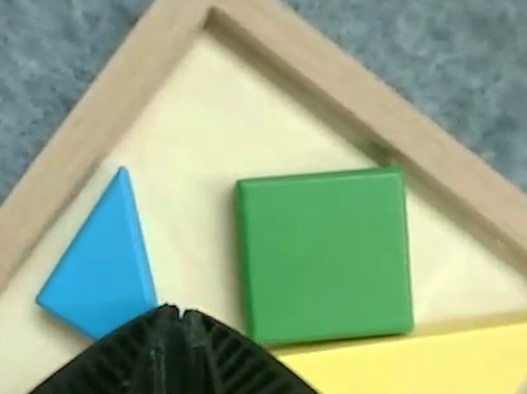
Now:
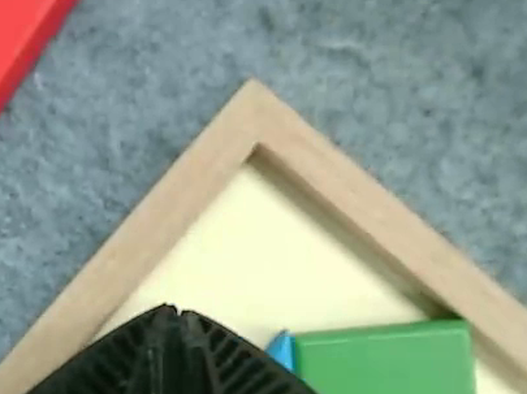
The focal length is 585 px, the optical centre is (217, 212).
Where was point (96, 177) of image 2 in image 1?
[64, 48]
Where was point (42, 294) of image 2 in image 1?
[22, 161]
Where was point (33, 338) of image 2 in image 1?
[13, 198]
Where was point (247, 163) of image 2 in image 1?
[204, 28]
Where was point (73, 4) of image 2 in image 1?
out of view
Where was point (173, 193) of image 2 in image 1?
[135, 58]
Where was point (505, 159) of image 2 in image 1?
[459, 14]
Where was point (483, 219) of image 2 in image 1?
[438, 74]
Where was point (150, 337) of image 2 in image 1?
on the gripper
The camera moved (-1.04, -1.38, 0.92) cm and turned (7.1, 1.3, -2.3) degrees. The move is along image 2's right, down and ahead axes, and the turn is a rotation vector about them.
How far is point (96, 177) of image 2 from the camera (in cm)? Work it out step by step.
Match in image 1: (64, 48)
Lens distortion: small
Without the rotation = (64, 48) rotated by (-7.1, -1.3, 2.3) degrees = (59, 117)
Shift in y = 117 - 177 = -60 px
Pixels from centre = 117 - 212 = -95 px
Depth = (focal length * move down - pixels from centre * move ahead) / shift = (585 * (-1.38) - (-95) * 0.92) / (-60) = (-807.3 - (-87.4)) / (-60) = -719.9 / (-60) = 12.0 cm
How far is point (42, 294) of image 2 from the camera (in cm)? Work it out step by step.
Match in image 1: (22, 161)
Lens distortion: small
Without the rotation = (22, 161) rotated by (-7.1, -1.3, 2.3) degrees = (9, 225)
Shift in y = 225 - 294 = -69 px
Pixels from centre = 225 - 212 = 13 px
Depth = (focal length * move down - pixels from centre * move ahead) / shift = (585 * (-1.38) - 13 * 0.92) / (-69) = (-807.3 - 11.96) / (-69) = -819.26 / (-69) = 11.9 cm
